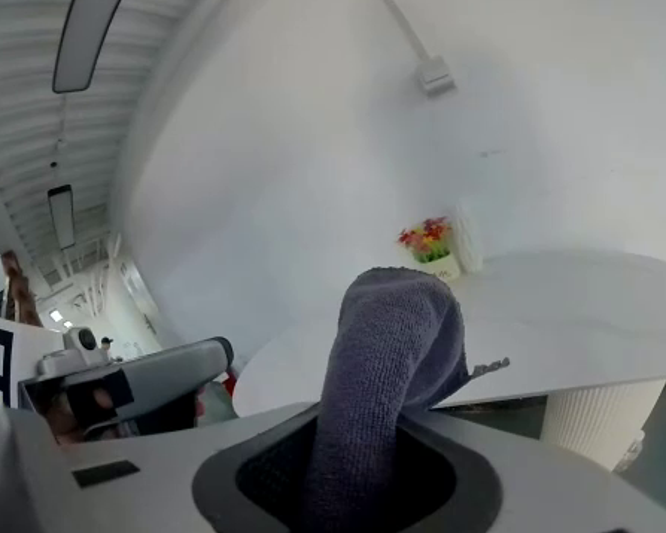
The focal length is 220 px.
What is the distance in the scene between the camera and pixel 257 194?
0.981m

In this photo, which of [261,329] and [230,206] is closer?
[230,206]

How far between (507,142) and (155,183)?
1.993 meters

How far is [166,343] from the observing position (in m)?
2.687

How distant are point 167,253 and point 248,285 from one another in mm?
972

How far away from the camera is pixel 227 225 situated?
115.3cm

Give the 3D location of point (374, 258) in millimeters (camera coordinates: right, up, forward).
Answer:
(152, 32, 818)

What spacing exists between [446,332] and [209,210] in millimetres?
1362

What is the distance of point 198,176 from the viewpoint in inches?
44.88

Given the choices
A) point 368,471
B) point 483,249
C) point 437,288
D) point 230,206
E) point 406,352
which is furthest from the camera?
point 230,206

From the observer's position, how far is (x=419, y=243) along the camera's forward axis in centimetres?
58.6

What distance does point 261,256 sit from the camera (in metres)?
1.106

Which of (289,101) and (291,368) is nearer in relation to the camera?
(291,368)

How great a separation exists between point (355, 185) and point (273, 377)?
65.4cm

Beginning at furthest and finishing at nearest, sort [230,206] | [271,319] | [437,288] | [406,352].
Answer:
[271,319], [230,206], [437,288], [406,352]

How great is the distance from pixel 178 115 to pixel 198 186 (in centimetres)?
46.5

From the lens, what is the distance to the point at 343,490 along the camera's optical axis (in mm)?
60

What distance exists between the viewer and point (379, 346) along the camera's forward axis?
0.289 feet

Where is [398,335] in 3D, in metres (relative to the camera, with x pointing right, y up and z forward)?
(0.028, -0.030, 0.091)

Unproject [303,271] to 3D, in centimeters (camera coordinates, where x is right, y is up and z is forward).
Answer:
(-13.4, -2.2, 100.7)

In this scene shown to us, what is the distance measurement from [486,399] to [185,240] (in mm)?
1747

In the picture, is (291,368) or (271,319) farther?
(271,319)

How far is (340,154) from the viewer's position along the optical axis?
744 mm
